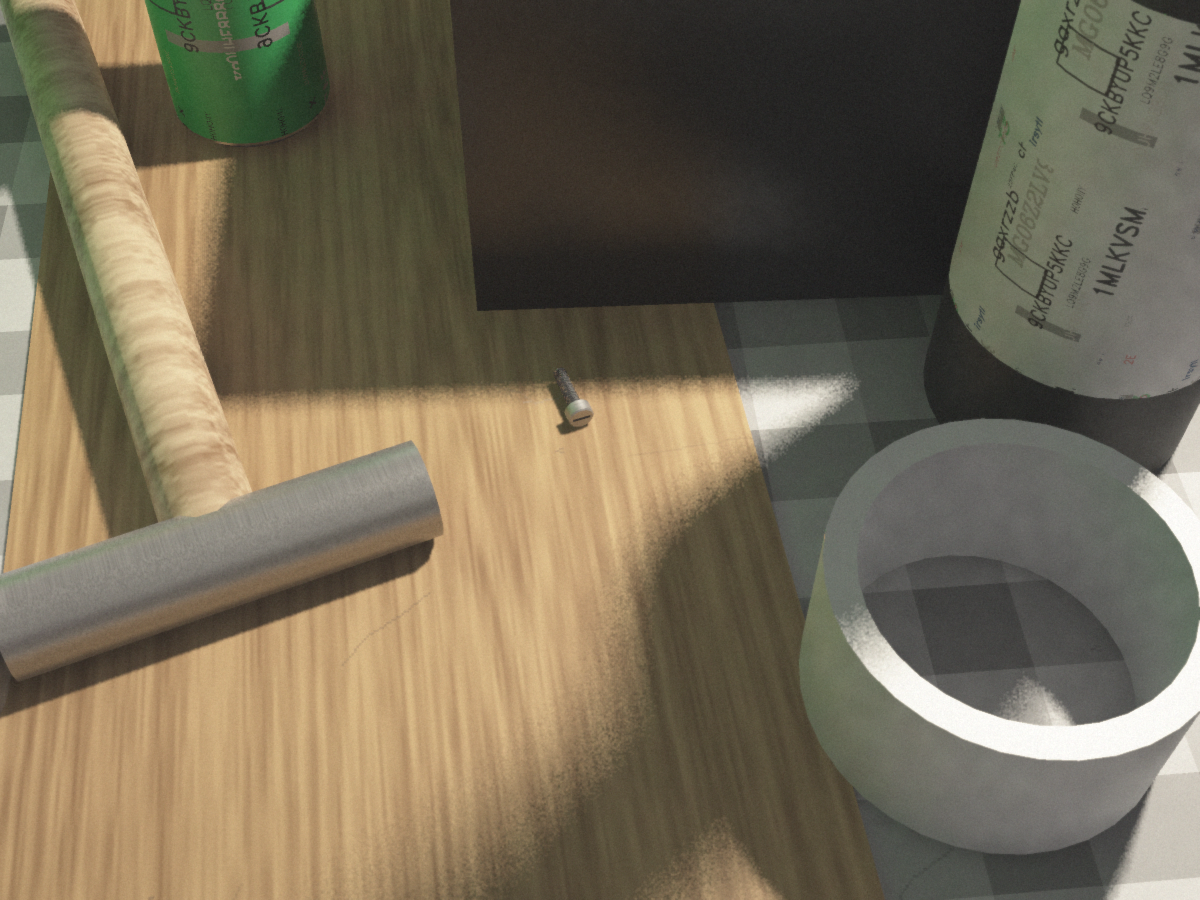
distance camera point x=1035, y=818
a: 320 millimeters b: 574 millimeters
a
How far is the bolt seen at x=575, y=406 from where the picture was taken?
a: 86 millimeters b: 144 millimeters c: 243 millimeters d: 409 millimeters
d
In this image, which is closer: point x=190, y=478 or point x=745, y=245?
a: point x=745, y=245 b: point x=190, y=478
b
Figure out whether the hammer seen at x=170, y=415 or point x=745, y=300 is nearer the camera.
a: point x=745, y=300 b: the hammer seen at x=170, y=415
b
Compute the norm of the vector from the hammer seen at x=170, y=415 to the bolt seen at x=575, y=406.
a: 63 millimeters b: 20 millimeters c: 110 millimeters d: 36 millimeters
c
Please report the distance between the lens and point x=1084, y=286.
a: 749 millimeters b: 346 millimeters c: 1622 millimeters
b
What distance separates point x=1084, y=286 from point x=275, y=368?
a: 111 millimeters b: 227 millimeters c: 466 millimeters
b
